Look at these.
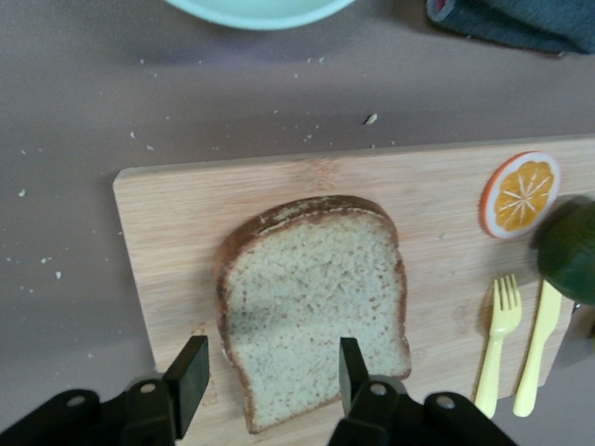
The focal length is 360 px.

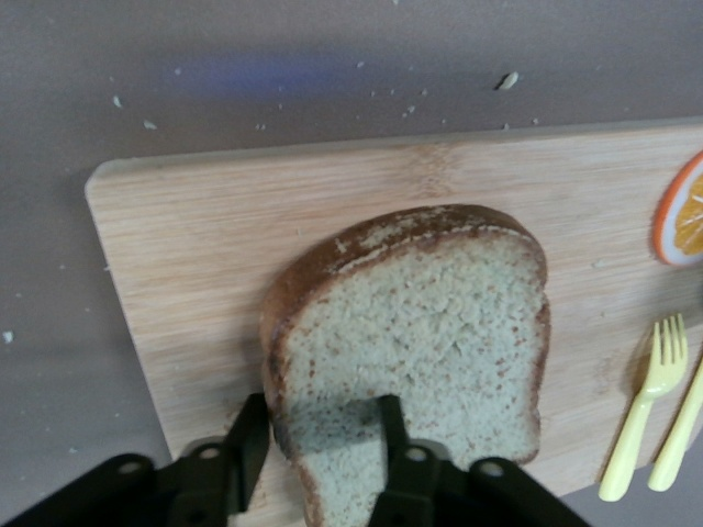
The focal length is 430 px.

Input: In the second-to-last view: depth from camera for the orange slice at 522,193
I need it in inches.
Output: 8.8 inches
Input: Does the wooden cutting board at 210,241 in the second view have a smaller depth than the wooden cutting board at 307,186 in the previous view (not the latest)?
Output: yes
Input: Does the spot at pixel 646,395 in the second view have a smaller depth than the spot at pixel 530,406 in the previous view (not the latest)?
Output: yes
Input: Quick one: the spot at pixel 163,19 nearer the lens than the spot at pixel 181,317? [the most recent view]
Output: yes
